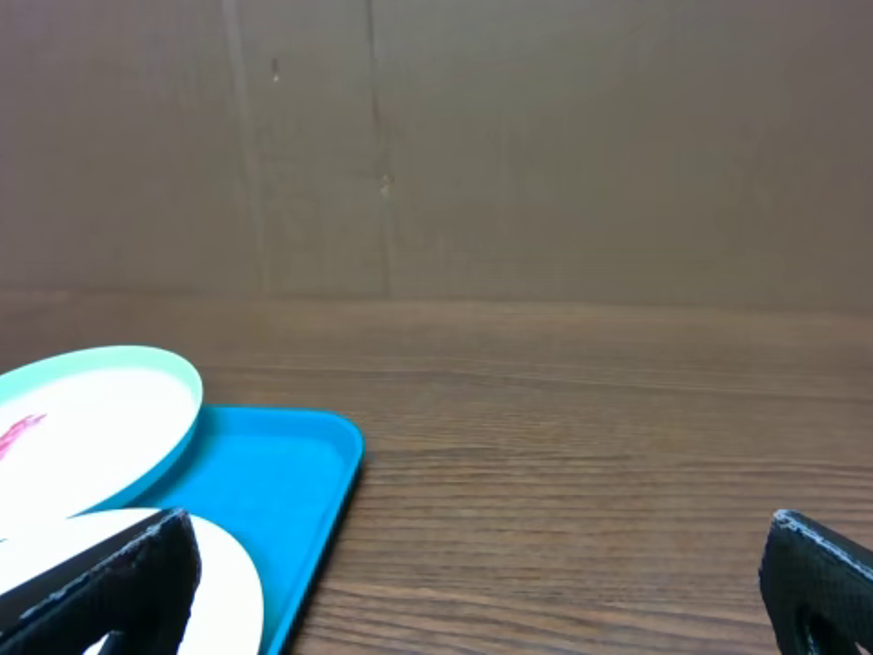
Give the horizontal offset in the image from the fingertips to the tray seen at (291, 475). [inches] Probably 4.7 inches to the left.
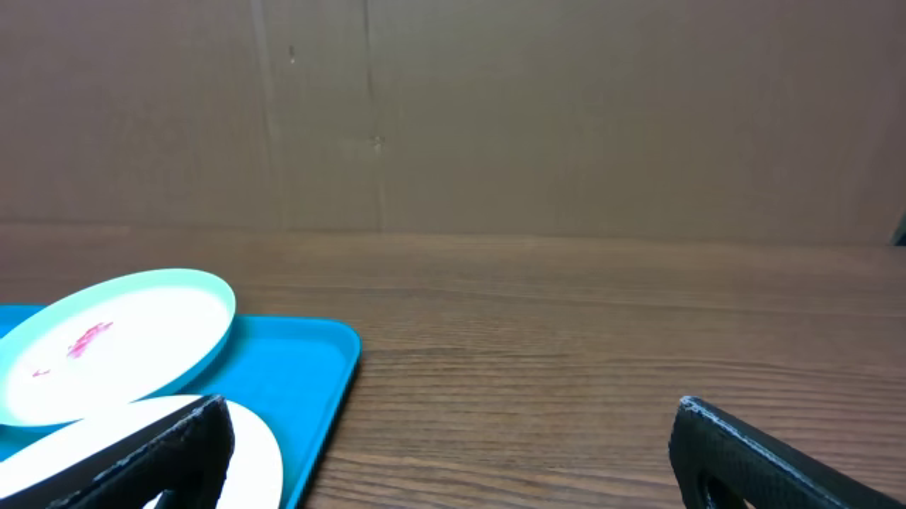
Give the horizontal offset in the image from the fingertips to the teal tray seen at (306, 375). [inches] Probably 4.6 inches to the left.
